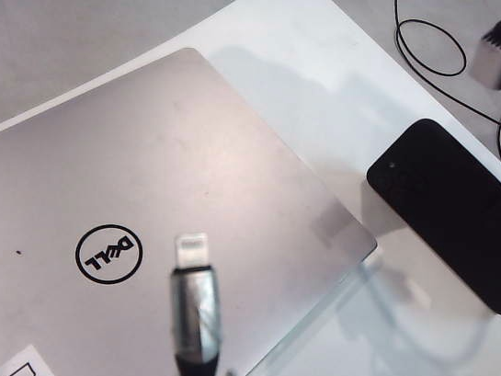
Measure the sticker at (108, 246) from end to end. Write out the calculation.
Real size ≈ 3.9 cm
Edge pixels: (108, 224), (108, 283)
Size in pixels = 283 - 224 = 59 px
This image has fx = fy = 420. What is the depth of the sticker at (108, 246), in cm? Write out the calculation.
Distance from the camera = focal length · real size / size in pixels = 420 · 3.9 / 59 = 27.8 cm
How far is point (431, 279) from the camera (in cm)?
34.2
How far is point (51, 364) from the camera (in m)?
0.233
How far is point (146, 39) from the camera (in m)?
1.274
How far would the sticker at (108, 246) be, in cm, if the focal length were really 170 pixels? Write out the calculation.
Distance from the camera = focal length · real size / size in pixels = 170 · 3.9 / 59 = 11.2 cm
